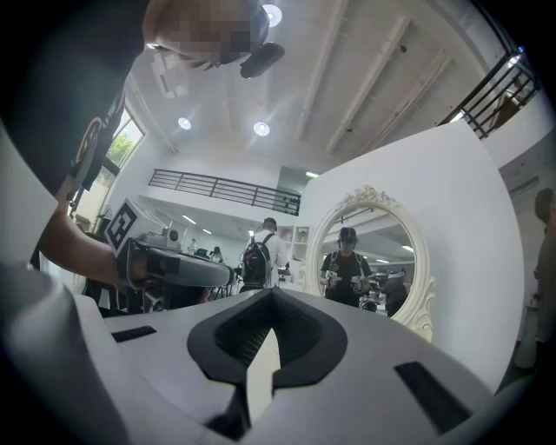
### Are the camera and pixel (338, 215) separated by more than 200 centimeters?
nope

